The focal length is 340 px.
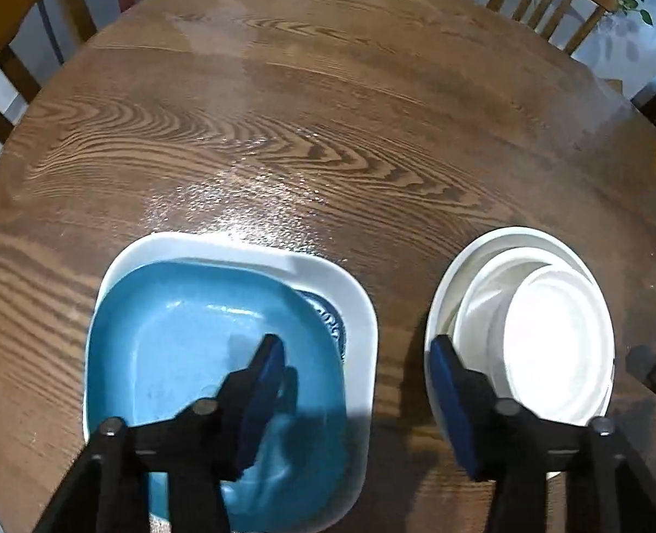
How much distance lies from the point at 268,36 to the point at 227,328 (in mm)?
248

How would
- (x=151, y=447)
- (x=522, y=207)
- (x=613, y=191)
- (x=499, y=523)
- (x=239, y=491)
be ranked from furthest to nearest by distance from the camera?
1. (x=613, y=191)
2. (x=522, y=207)
3. (x=239, y=491)
4. (x=151, y=447)
5. (x=499, y=523)

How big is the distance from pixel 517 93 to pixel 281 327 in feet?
1.09

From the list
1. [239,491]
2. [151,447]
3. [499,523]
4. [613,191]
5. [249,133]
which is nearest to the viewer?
[499,523]

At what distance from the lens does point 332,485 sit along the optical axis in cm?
12.7

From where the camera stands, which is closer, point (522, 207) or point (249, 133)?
point (249, 133)

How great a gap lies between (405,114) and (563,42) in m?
1.18

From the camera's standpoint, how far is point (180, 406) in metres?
0.14

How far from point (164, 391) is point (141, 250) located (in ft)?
0.22

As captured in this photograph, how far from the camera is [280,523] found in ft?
0.39

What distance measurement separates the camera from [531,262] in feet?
0.47

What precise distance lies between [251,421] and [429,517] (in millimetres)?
147

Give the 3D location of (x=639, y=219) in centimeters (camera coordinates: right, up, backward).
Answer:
(36.8, 5.4, -26.6)

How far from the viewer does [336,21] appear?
10.39 inches

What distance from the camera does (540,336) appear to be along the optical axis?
0.433ft

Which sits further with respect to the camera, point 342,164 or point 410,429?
point 342,164

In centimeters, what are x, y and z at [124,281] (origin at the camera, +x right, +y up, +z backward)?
(-9.7, -0.8, -13.7)

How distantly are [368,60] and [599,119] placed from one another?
0.34 meters

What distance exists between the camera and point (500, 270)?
141 millimetres

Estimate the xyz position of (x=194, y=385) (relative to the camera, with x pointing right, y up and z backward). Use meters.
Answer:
(-0.065, -0.057, -0.145)

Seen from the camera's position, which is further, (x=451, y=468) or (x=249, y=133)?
(x=249, y=133)

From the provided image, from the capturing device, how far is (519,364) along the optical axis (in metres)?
0.12

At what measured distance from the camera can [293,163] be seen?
205mm
